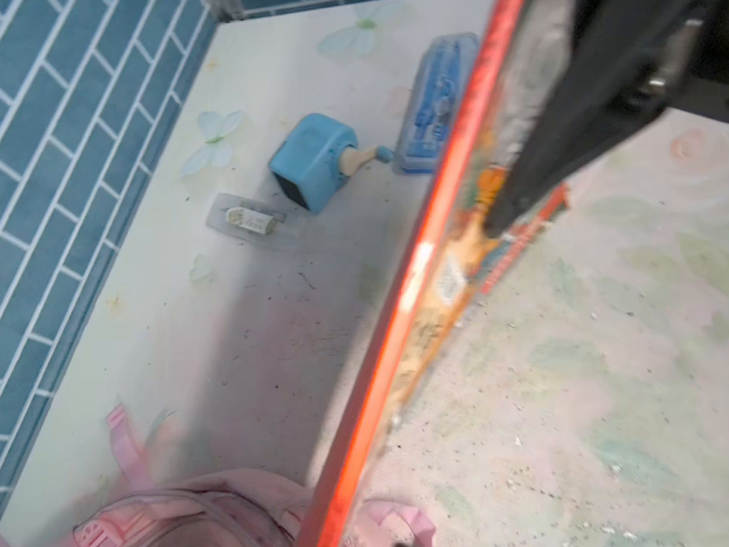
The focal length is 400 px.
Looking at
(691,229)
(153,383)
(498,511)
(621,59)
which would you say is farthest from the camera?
(153,383)

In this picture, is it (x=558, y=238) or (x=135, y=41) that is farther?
(x=135, y=41)

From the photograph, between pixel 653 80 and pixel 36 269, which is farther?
pixel 36 269

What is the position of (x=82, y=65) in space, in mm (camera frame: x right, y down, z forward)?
(-359, -246, 488)

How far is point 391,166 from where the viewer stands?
0.471 meters

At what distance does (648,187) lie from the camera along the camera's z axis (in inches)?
15.71

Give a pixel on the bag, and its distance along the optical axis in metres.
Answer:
[168, 535], 0.299 metres

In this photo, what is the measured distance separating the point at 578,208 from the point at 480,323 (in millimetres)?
129

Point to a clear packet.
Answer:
(254,223)

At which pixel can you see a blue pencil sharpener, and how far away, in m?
(310, 159), 0.427 m

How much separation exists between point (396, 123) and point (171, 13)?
0.409 m

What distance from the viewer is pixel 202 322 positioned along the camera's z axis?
44.3 centimetres

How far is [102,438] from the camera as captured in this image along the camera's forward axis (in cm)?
40.9

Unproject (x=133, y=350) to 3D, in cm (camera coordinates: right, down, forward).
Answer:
(-28.7, 8.8, 45.0)

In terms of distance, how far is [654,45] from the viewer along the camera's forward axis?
13.0cm

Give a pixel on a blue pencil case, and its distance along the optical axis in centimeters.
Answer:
(437, 101), 47.3 centimeters

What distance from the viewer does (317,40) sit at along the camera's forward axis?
590 mm

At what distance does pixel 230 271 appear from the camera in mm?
464

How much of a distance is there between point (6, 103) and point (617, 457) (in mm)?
659

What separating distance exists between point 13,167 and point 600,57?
54.9 cm

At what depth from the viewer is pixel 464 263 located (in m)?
0.151
